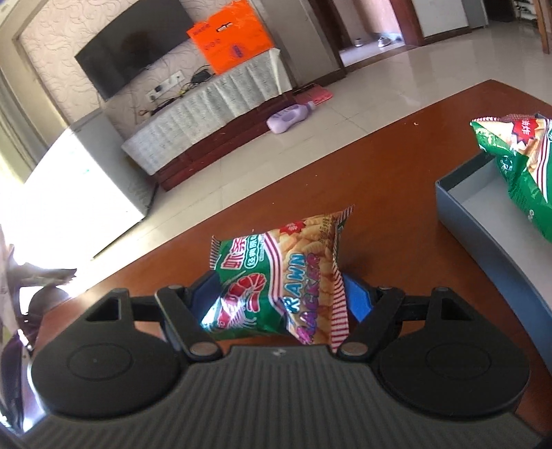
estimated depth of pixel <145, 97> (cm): 171.4
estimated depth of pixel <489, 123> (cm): 12.3
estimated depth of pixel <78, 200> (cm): 139.8
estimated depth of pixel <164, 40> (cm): 144.5
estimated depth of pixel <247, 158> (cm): 156.4
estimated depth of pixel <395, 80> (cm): 147.6
